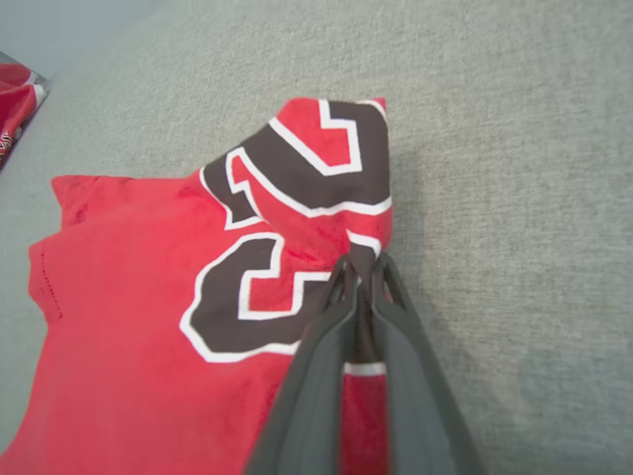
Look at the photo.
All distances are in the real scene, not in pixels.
Please estimate how far the spot at pixel (430, 222) lies from the spot at pixel (17, 243).
35.6 cm
Tell me how far into the scene the spot at pixel (424, 258) sits, measured from the camera.
11.3 cm
Quick sanity check: the spot at pixel (3, 153) more than 20 cm out from the camera? Reply YES or NO.
YES
please estimate depth for the spot at pixel (412, 266)
11.4 cm
Looking at this photo, is the spot at pixel (47, 103) farther from the camera than the spot at pixel (17, 243)? Reply YES or NO.
YES
How far is the spot at pixel (541, 207) from where the picture was taken?
9.8 cm
the spot at pixel (430, 222) further than 9 cm from cam
Reply YES or NO.
YES
